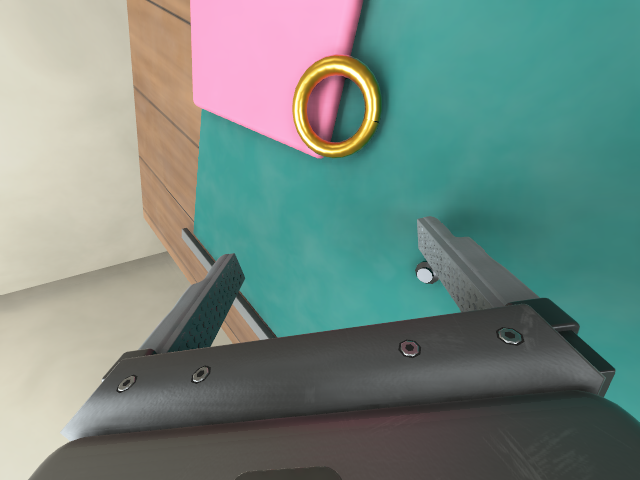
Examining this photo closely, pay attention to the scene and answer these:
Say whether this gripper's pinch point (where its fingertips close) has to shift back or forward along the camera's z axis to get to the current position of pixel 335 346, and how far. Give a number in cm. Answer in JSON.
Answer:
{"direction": "back", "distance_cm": 9.3}

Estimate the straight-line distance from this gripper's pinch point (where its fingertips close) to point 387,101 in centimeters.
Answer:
10.3

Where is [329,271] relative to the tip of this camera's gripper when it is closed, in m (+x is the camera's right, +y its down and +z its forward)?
(0.006, 0.023, 0.078)

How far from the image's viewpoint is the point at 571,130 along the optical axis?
111mm

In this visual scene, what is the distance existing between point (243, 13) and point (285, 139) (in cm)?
10.4

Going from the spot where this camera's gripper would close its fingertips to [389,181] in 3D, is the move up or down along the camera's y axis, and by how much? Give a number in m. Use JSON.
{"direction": "up", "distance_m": 0.047}

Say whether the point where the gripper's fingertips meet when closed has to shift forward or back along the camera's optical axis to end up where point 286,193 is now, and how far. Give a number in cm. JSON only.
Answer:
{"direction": "forward", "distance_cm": 8.8}

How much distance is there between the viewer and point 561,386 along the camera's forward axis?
0.142ft

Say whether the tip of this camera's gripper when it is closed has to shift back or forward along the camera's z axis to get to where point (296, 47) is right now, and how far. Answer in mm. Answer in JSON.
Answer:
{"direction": "forward", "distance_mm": 22}

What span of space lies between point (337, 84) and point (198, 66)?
0.180m

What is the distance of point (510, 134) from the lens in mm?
124

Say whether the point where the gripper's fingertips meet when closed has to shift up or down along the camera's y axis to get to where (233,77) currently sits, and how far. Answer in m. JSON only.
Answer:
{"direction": "up", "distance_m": 0.154}

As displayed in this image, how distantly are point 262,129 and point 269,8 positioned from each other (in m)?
0.082

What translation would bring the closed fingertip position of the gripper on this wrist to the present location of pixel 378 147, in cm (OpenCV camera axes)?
(3.7, -7.0, 1.7)

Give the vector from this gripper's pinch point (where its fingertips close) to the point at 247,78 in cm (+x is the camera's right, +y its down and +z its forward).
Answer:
(-6.6, -14.6, 6.2)

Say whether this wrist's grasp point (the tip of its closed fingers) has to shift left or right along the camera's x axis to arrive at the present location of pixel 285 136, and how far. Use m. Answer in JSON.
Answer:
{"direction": "left", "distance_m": 0.031}

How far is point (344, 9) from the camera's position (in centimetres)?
14.7

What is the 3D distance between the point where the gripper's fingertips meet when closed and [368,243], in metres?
0.055

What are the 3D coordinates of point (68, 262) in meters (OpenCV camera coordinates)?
(-1.376, 0.123, 1.358)

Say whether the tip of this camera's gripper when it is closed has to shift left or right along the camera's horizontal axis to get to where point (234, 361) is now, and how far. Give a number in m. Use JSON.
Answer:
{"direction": "left", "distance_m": 0.025}
